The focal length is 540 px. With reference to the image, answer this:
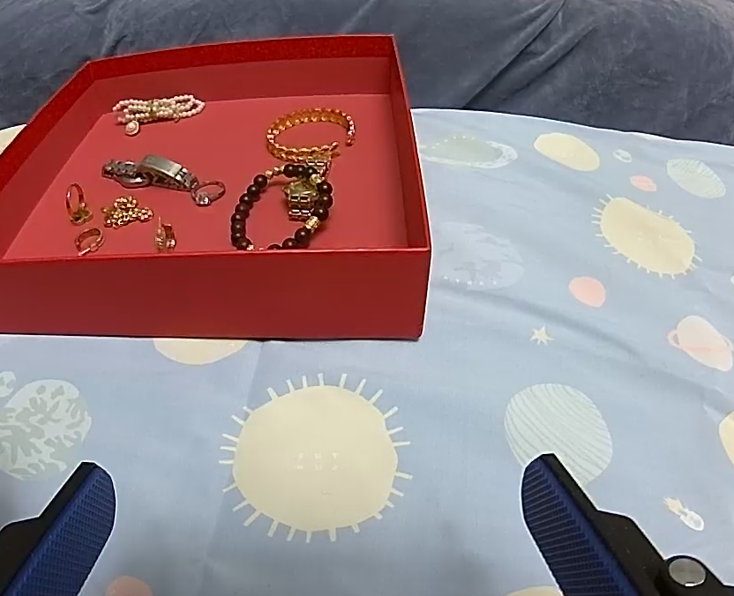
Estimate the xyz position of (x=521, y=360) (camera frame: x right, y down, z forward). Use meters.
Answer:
(0.068, 0.027, 0.229)

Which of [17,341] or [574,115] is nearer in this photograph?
[17,341]

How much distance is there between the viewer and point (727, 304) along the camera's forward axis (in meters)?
0.254

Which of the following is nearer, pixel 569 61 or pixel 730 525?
pixel 730 525

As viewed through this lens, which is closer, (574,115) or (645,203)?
(645,203)

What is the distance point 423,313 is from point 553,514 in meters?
0.133

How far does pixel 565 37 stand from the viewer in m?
0.715

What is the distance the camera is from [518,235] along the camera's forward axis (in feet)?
0.938

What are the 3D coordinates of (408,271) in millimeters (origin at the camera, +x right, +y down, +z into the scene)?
(15, -10, 204)

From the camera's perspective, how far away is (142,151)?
34.7 cm

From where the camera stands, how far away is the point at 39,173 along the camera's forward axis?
30.7cm

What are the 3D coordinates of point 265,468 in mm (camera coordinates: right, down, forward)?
(-37, 63, 192)

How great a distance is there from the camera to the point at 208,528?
0.569 feet

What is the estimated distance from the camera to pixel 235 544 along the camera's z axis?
17.0 cm

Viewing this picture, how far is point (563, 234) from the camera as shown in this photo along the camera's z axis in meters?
0.289

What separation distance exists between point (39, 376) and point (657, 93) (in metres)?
0.889

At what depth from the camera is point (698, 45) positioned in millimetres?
701

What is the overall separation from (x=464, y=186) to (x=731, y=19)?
836 mm

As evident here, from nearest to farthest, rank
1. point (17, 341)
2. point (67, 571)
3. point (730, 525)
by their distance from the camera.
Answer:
point (67, 571) < point (730, 525) < point (17, 341)

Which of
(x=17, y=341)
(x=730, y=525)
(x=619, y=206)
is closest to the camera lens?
(x=730, y=525)

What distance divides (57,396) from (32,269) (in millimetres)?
57

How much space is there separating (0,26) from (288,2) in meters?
0.521

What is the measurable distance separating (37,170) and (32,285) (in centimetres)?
14.6
